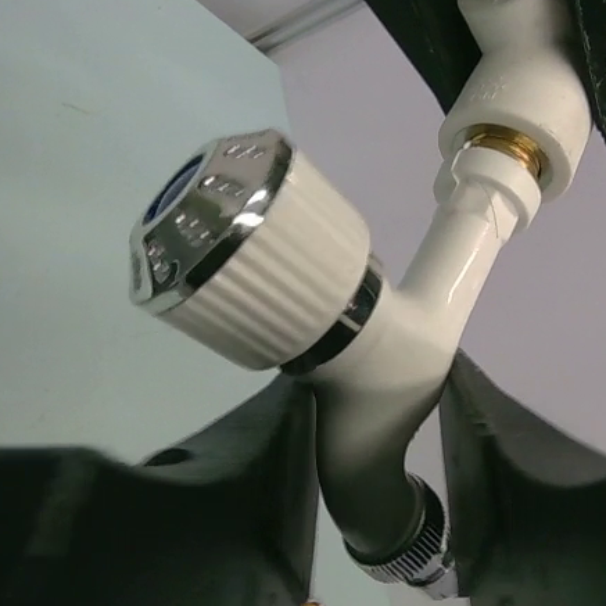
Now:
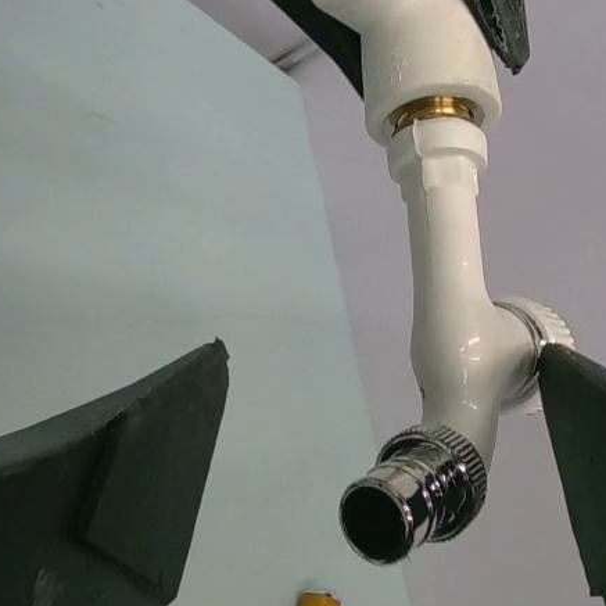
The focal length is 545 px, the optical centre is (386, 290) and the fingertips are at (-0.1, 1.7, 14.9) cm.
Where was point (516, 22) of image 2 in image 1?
out of view
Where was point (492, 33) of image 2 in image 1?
[598, 121]
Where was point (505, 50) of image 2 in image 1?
out of view
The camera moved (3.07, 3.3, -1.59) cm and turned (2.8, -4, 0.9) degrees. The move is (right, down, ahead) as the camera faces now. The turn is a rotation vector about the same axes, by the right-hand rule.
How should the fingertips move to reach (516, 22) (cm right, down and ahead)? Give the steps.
Same point in image 1: out of view, so can't triangulate
Depth ≈ 15.0 cm
Right of the camera = (x - centre x) * depth / focal length = (516 - 386) * 15.0 / 545 = 3.6 cm
Down from the camera = (y - centre y) * depth / focal length = (22 - 290) * 15.0 / 545 = -7.4 cm
From the fingertips = (right, down, depth) - fingertips = (3.6, -7.4, 15.0) - (-0.1, 1.7, 14.9) = (3.7, -9.1, 0.1) cm
Would closing now pinch that exact spot? no
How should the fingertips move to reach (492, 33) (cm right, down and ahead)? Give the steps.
Same point in image 1: (598, 121)
Lens distortion: small
Without the rotation = (598, 121) rotated by (-2.8, 4, -0.9) degrees = (637, 142)
Shift in x = 637 - 492 = 145 px
Pixels from centre = 637 - 386 = 251 px
Depth = (focal length * move right - pixels from centre * move ahead) / shift = (545 * 3.07 - 251 * (-1.59)) / 145 = (1673.15 - (-399.09)) / 145 = 2072.24 / 145 = 14.3 cm
Right of the camera = (x - centre x) * depth / focal length = (492 - 386) * 14.3 / 545 = 2.8 cm
Down from the camera = (y - centre y) * depth / focal length = (33 - 290) * 14.3 / 545 = -6.7 cm
From the fingertips = (right, down, depth) - fingertips = (2.8, -6.7, 14.3) - (-0.1, 1.7, 14.9) = (2.9, -8.4, -0.6) cm
Would closing now pinch that exact spot? no
